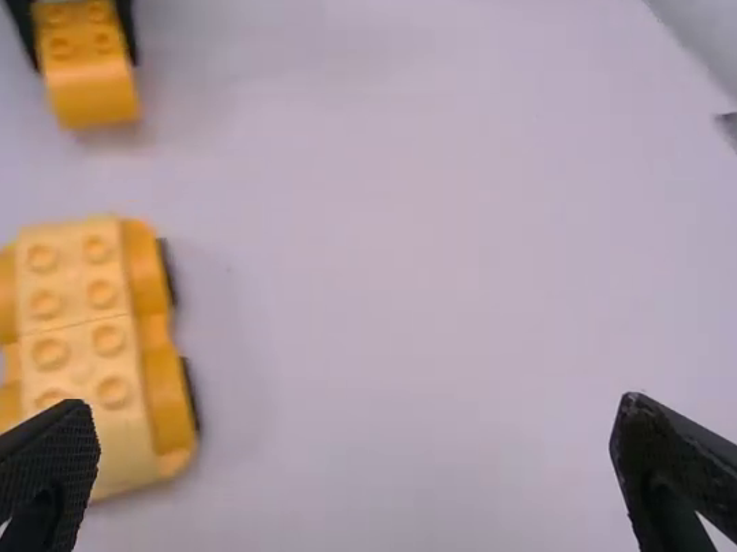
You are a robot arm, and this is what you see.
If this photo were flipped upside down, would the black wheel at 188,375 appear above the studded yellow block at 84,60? Yes
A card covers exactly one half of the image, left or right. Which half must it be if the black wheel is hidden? Left
